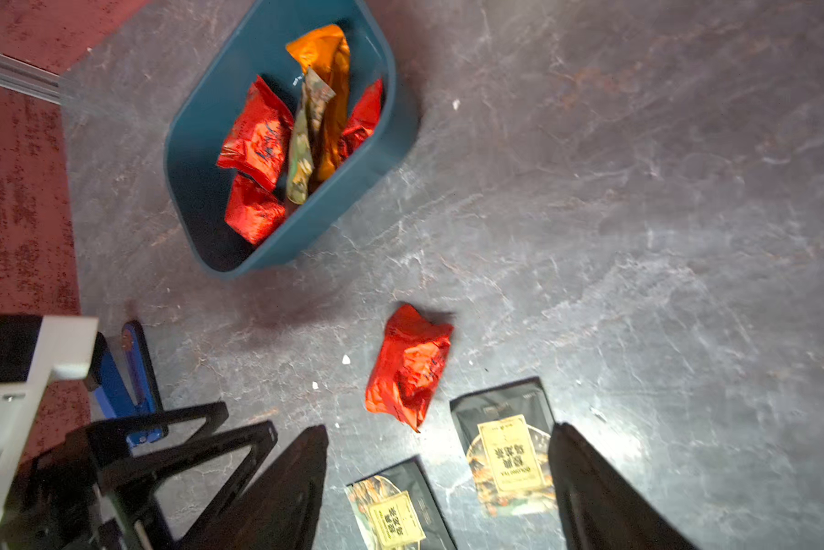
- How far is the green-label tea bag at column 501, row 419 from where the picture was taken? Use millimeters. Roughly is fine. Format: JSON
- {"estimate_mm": 245}
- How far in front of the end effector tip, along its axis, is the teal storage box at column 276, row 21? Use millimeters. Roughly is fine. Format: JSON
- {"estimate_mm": 263}
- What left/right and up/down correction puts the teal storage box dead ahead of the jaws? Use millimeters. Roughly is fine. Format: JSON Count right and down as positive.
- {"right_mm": -139, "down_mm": -148}
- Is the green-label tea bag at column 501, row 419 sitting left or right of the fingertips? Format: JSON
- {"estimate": "right"}
